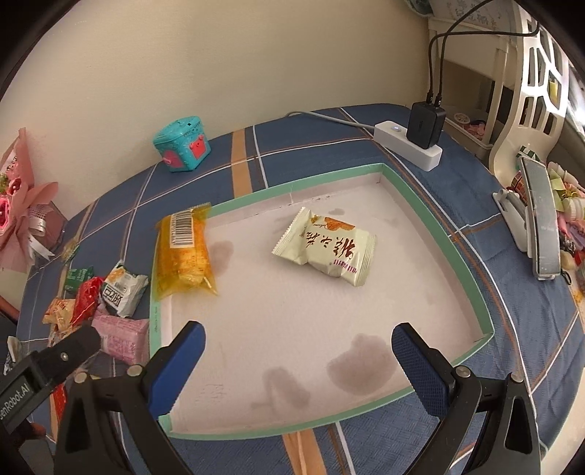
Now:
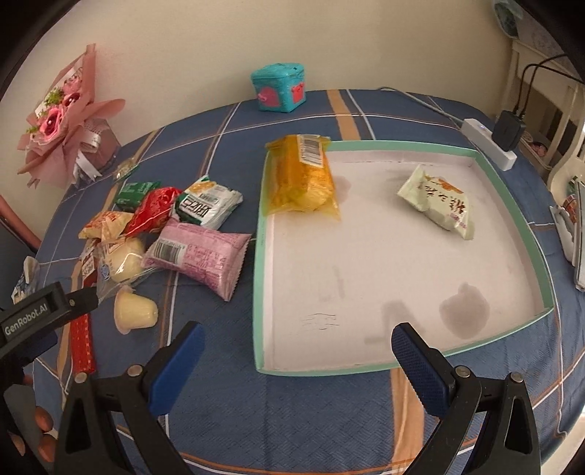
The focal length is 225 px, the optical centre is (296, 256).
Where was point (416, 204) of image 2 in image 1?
[295, 258]
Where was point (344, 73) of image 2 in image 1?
[247, 110]
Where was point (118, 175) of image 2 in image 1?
[64, 258]
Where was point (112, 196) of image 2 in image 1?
[63, 279]
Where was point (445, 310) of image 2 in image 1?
[335, 369]
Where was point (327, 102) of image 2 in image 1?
[229, 148]
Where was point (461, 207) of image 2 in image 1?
[350, 248]
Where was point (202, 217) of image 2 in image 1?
[117, 307]
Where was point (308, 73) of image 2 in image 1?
[212, 119]
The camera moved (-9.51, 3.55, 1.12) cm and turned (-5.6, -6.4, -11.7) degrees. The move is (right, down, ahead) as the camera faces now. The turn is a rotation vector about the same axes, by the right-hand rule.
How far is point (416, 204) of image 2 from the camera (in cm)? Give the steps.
Match in image 1: (295, 258)
Lens distortion: too large to triangulate
Depth by eye ≈ 19.7 cm
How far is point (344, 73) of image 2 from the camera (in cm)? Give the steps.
Match in image 1: (247, 110)
Lens distortion: too large to triangulate
Depth by eye ≈ 35.6 cm
